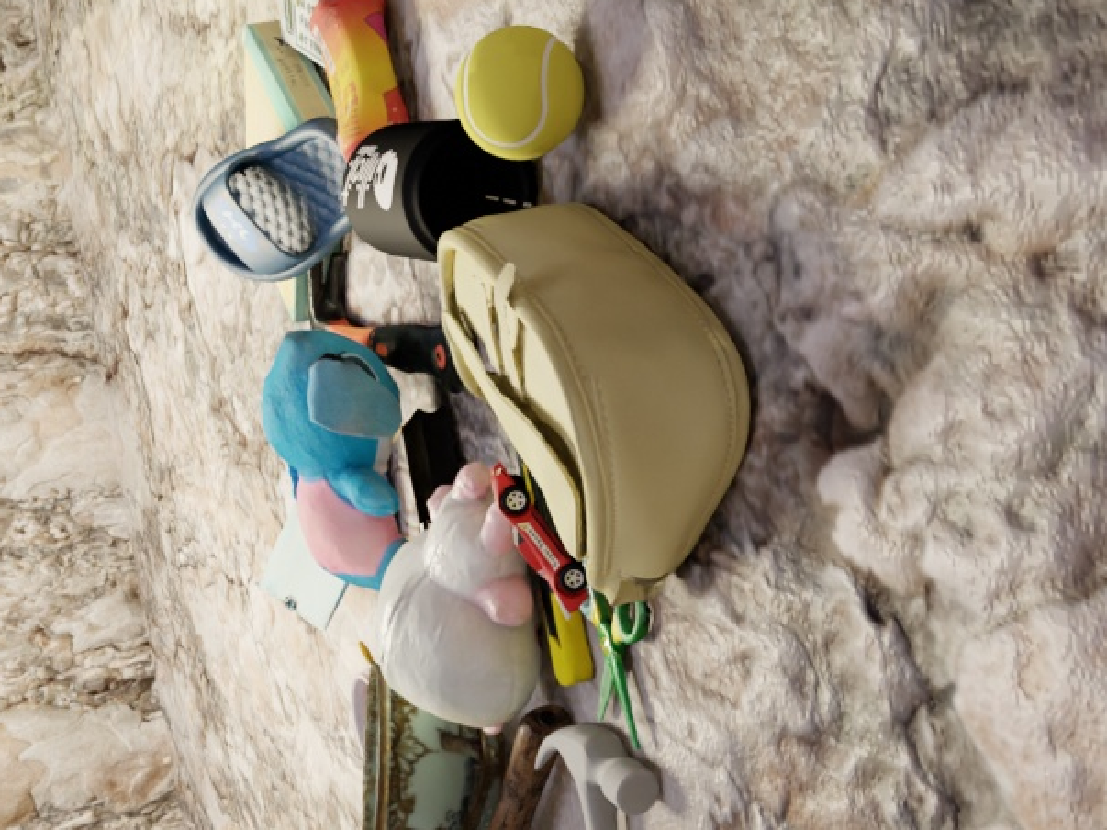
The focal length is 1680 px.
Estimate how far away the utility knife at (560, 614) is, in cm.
101.3
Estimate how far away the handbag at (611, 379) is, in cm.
85.4
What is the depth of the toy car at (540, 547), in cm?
93.6
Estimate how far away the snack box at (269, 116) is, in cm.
135.5
